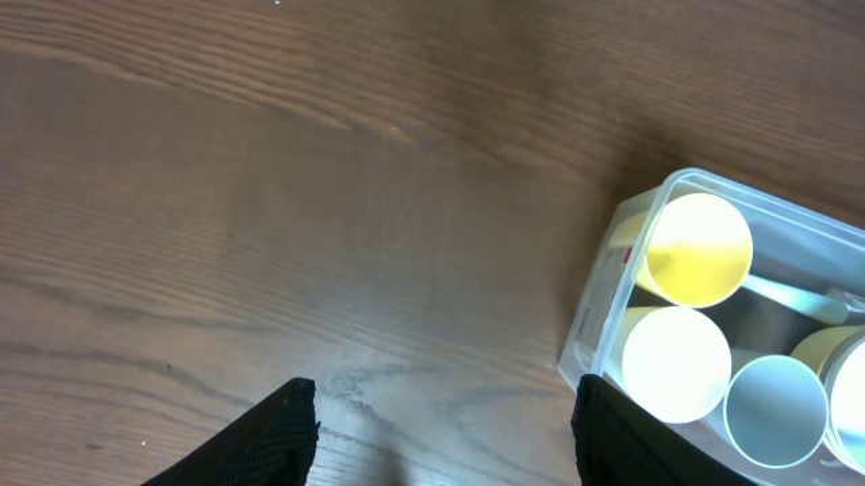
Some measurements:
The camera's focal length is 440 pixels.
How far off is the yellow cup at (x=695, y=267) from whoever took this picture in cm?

approximately 32.7 cm

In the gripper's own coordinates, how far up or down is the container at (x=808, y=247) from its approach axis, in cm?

down: 7.9 cm

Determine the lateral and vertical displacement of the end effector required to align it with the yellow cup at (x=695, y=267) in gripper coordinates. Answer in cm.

right: 19.5 cm and down: 8.8 cm

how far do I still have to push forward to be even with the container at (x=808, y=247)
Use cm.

approximately 23.2 cm

